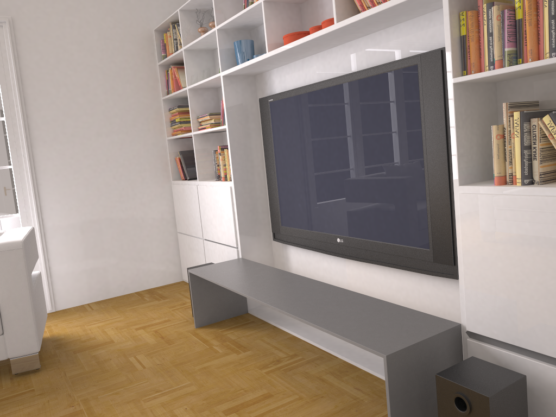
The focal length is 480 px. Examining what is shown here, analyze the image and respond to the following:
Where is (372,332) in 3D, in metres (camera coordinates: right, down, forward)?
(0.40, 0.56, 2.02)

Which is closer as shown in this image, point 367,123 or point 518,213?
point 518,213

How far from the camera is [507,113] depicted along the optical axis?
178 centimetres

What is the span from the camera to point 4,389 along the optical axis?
2803 mm

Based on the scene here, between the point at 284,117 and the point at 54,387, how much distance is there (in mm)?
2177

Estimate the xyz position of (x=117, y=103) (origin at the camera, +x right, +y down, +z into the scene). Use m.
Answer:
(-1.49, -0.88, 4.47)

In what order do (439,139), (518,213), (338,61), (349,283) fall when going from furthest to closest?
(349,283), (338,61), (439,139), (518,213)

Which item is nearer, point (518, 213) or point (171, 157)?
point (518, 213)

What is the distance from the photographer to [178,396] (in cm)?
253

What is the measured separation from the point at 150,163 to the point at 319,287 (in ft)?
8.42

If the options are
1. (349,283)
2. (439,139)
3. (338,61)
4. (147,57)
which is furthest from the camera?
(147,57)

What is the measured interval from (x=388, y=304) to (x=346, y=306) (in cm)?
20

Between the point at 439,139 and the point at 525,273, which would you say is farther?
the point at 439,139

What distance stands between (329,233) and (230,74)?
1.39 m

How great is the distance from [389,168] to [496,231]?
812 mm

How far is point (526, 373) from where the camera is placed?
70.0 inches

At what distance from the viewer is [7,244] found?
2885 millimetres

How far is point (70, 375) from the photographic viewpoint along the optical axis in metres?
2.91

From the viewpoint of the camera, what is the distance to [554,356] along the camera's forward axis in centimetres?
168

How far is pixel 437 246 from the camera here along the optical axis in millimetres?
2325

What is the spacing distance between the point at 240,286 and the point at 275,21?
5.43ft

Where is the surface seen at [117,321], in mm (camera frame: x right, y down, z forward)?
(-1279, 975, 3824)

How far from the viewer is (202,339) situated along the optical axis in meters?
3.27
